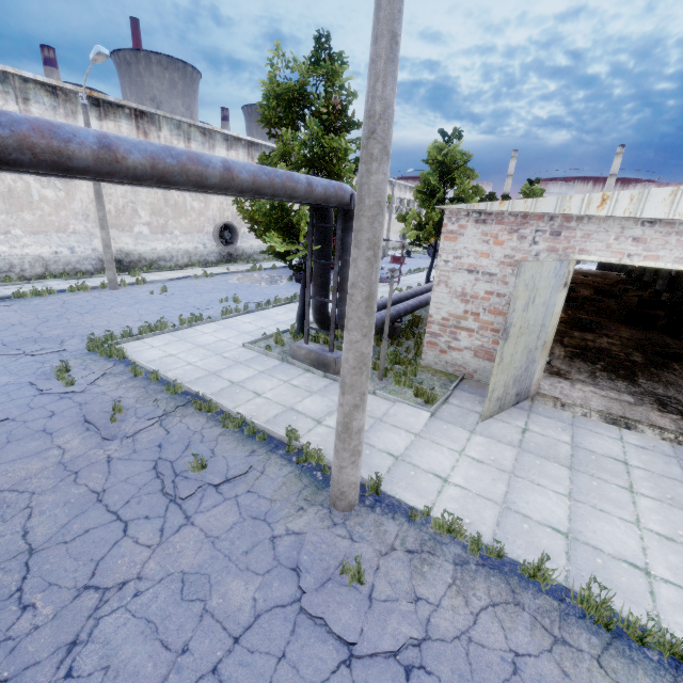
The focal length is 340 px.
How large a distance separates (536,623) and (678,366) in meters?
13.8

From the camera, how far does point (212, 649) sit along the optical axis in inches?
148

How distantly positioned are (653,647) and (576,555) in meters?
1.18

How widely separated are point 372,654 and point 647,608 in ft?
12.3

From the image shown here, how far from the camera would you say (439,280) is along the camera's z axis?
10.6 meters

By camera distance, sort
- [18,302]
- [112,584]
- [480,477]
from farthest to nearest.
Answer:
[18,302] → [480,477] → [112,584]

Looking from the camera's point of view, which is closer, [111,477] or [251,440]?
[111,477]

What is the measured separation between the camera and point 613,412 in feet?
30.3

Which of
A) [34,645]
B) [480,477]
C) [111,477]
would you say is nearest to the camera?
[34,645]

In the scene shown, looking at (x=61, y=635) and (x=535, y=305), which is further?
(x=535, y=305)

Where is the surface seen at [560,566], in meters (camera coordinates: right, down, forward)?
(3.21, 3.28, 4.99)

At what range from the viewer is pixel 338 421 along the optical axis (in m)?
5.12

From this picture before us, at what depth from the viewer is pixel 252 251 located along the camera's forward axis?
3148 centimetres

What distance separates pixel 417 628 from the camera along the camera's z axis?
4.08 m

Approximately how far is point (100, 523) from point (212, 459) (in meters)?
1.89

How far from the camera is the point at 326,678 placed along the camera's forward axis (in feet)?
11.8

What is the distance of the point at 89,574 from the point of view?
4418mm

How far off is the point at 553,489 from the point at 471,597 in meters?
3.10

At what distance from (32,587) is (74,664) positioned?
1.27 m

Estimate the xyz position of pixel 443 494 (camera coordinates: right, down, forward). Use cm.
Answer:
(184, 276, 615)

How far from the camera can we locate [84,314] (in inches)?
561

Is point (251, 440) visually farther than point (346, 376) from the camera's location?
Yes

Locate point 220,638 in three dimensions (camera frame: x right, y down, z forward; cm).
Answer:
(-137, 336, 386)
